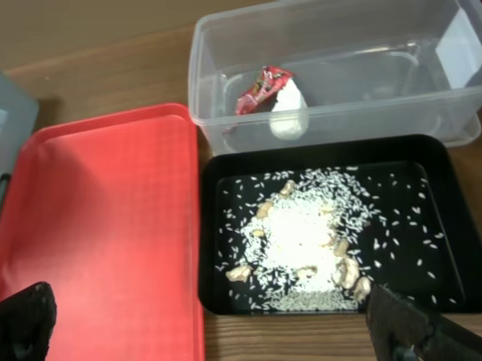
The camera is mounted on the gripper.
Prompt: camera to the black tray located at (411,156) distance pls
Response: 0.381 metres

Prompt: How far is the black tray displaced sideways from the gripper fingers?
Response: Right by 0.234 metres

